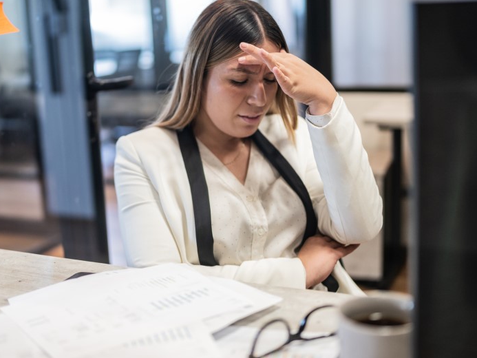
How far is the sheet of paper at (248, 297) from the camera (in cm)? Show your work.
Opposite edges: (204, 323), (281, 298)
Physical size ≈ 12.3 cm
Size in pixels = √((281 − 204)² + (323 − 298)²) = 81 px
Focal length ≈ 630 px
Depth = focal length × physical size ÷ size in pixels = 630 × 12.3 ÷ 81 = 95.7 cm
